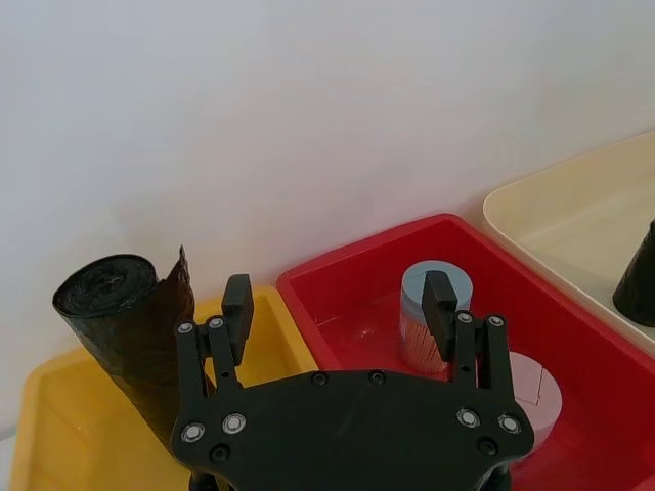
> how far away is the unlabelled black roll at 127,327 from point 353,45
approx. 0.22 m
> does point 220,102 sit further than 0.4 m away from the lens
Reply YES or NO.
NO
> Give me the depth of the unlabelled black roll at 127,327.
approx. 0.18 m
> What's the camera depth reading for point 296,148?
approx. 0.29 m
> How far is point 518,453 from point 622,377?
approx. 0.22 m
